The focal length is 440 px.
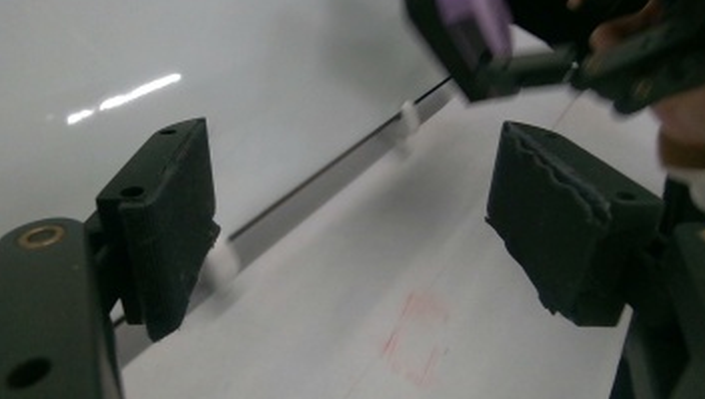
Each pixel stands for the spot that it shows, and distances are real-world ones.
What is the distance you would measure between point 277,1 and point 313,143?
2.91 inches

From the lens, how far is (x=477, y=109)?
0.39 meters

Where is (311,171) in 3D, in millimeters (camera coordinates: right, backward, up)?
(-23, -237, 15)

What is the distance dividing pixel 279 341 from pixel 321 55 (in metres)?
0.15

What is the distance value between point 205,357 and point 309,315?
5.4 cm

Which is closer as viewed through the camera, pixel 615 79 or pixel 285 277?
pixel 615 79

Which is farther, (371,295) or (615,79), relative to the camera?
(371,295)

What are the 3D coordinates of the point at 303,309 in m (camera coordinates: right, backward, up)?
(-0.025, -0.222, -0.056)

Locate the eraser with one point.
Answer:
[469,1]

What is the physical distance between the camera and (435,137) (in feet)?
1.13

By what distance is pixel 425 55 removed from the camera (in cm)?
31.7

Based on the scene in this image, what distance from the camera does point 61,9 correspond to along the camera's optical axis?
0.461 ft

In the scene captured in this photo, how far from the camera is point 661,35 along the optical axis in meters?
0.19

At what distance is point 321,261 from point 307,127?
0.243ft

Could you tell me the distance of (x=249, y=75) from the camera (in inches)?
7.94

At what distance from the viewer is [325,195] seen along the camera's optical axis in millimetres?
273

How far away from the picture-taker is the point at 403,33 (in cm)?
29.3

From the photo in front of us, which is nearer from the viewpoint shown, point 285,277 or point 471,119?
point 285,277
